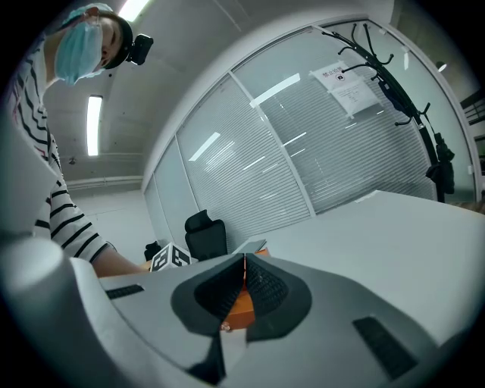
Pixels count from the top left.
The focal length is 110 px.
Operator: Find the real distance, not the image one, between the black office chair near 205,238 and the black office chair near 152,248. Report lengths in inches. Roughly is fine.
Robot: 96in
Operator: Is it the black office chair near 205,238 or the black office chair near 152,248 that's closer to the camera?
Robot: The black office chair near 205,238
